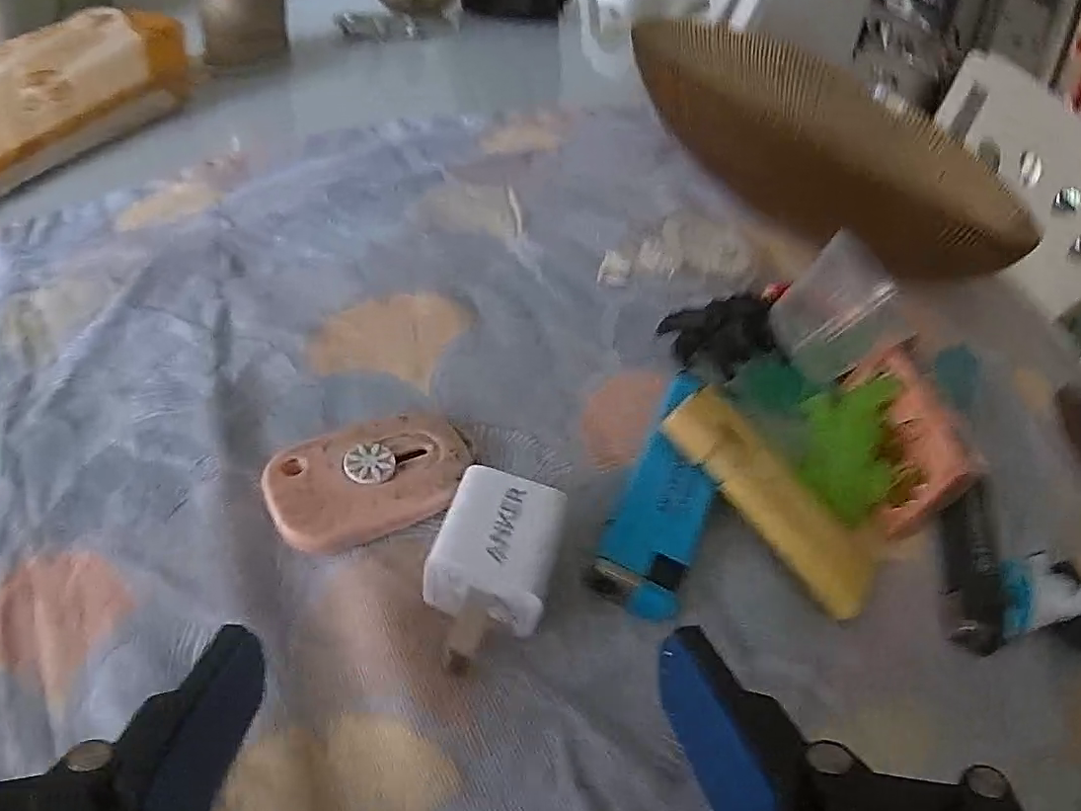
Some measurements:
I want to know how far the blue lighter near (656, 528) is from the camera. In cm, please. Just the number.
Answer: 15
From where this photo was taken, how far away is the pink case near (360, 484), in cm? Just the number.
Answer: 15
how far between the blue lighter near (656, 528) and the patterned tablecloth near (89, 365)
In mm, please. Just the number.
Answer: 190
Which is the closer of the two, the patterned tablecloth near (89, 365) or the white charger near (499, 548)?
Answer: white charger
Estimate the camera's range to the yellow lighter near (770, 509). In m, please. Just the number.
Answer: 0.15
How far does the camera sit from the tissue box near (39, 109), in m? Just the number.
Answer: 0.25
